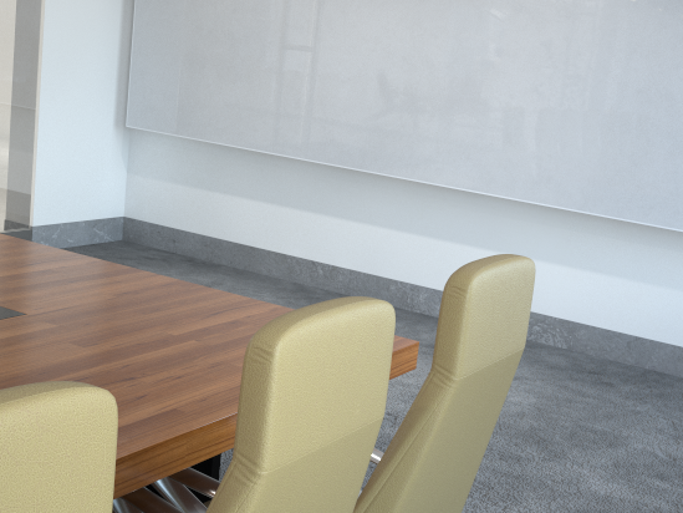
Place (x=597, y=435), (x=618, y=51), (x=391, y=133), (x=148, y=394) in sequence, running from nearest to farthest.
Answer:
(x=148, y=394), (x=597, y=435), (x=618, y=51), (x=391, y=133)

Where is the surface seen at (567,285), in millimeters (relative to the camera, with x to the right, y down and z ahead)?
(1550, 200, 7463)

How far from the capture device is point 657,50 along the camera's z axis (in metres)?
6.77

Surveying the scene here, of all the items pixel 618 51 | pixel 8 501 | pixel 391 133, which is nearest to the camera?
pixel 8 501

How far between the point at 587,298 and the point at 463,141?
136 cm

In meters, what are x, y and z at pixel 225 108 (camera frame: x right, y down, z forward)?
(-0.87, -1.12, 8.52)

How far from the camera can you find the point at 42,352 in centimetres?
326

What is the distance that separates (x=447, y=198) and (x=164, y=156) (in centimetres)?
256

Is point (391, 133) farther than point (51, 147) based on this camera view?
No

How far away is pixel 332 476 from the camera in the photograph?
2168mm

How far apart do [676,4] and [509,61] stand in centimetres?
115

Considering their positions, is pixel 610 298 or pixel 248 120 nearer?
pixel 610 298

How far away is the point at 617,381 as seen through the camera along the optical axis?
22.5ft

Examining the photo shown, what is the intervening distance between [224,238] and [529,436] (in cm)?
393

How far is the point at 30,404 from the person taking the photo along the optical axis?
1.41 metres

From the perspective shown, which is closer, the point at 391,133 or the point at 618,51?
the point at 618,51

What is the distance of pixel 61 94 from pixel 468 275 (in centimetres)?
661

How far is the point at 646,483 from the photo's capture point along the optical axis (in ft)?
17.0

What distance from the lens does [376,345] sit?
217 centimetres

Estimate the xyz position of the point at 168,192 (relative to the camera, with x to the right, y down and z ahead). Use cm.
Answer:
(-141, -52, 917)

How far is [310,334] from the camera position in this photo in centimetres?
195

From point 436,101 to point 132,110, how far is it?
106 inches

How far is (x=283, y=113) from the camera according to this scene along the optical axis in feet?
27.1
